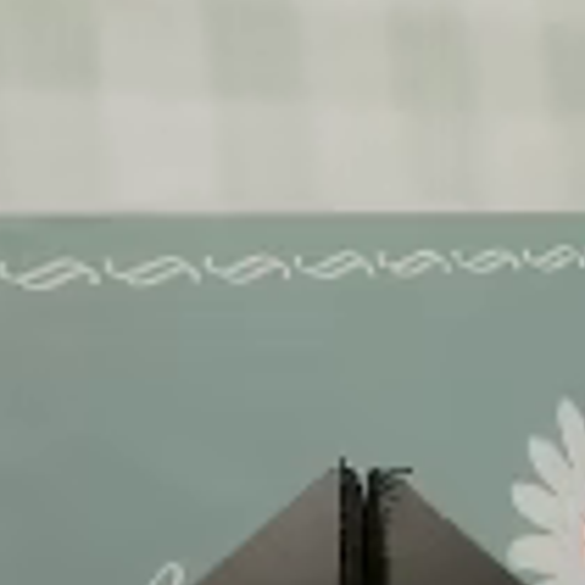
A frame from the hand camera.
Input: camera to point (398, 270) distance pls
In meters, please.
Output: 0.480 m.
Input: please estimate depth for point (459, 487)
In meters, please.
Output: 0.475 m.
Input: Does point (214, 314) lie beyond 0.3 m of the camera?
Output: Yep.
